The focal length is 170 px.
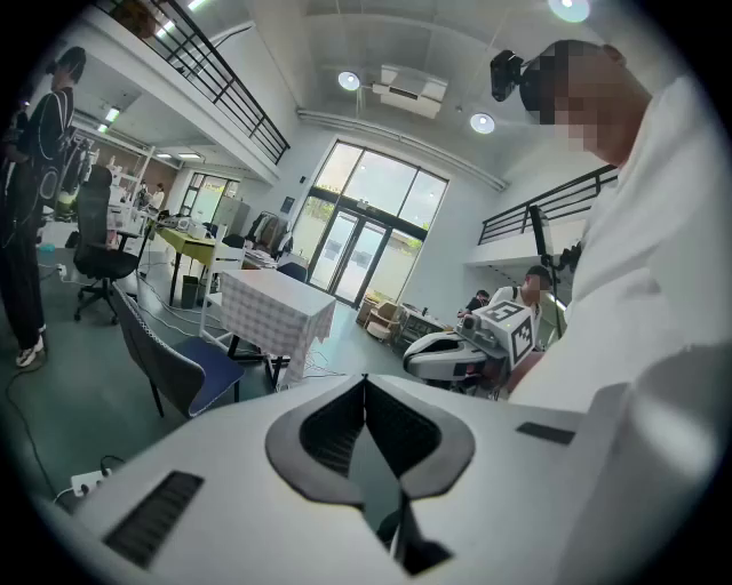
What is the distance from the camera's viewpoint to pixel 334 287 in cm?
458.4

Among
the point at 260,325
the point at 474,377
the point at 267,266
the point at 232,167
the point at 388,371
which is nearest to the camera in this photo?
the point at 474,377

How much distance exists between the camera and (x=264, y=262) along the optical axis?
3.324 meters

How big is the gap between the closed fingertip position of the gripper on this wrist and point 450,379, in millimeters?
133

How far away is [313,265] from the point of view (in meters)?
4.523

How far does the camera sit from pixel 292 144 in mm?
3972

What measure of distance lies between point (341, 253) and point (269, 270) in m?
3.144

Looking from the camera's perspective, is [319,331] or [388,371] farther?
[388,371]

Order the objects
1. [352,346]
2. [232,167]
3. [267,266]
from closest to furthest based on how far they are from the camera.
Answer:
[352,346]
[267,266]
[232,167]

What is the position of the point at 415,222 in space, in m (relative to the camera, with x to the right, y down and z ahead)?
(1.318, -1.855, 4.233)

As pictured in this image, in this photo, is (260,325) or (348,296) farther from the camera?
(348,296)

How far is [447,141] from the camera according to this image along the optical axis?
3493 mm

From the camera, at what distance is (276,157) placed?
381.7 centimetres

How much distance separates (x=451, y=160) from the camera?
3.588 meters

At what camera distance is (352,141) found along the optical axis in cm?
402.7

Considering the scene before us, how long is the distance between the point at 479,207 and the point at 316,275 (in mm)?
4834

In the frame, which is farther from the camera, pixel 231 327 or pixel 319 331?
pixel 319 331

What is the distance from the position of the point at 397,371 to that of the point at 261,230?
4313mm

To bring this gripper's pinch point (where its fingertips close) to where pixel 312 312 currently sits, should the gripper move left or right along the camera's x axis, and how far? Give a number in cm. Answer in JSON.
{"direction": "left", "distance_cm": 32.3}

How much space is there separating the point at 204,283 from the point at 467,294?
509.8cm

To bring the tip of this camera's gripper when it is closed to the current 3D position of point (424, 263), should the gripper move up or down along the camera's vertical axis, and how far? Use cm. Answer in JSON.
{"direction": "up", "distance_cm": 78.7}

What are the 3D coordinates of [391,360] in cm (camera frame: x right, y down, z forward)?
(41.7, 106.9, 260.3)

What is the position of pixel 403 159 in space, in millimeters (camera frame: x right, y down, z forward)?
(1064, -3768, 4090)

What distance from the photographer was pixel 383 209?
4286 mm

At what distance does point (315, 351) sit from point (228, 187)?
6175 millimetres

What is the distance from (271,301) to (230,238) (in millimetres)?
2388

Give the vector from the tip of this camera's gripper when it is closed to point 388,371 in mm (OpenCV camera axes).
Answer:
(306, 1030, 2118)
